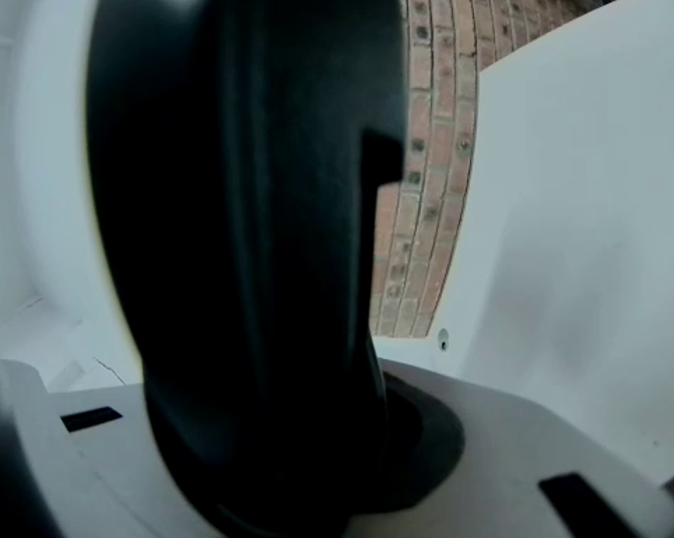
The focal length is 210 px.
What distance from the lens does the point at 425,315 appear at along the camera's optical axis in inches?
30.04

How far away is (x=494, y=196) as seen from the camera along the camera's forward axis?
1.499 feet

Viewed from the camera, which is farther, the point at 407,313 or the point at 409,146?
the point at 407,313

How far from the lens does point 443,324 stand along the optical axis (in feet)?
2.260

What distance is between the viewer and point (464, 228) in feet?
1.935

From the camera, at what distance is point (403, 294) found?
729mm

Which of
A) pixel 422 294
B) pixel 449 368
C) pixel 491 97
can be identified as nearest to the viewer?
pixel 491 97

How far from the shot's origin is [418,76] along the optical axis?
0.433 meters

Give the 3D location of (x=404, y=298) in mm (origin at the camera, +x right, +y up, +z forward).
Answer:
(236, -104, 736)

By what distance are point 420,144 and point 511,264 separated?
384mm

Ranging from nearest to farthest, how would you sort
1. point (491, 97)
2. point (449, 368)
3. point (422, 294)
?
point (491, 97) → point (449, 368) → point (422, 294)

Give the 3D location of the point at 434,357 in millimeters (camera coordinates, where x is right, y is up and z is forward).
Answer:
(352, -320, 727)

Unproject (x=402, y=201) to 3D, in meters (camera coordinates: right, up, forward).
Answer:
(0.192, 0.192, 0.594)

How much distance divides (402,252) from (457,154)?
1.099ft

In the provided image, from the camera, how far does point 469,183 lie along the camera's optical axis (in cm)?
55.2

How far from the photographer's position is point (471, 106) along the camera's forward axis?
1.493 ft

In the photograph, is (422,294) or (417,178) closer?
(417,178)

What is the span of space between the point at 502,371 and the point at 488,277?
0.225m

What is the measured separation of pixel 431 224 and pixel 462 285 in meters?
0.206

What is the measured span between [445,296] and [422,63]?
715mm

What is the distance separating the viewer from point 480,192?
0.509 m

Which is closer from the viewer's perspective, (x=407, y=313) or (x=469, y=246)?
(x=469, y=246)

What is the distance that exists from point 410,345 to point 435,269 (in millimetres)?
318
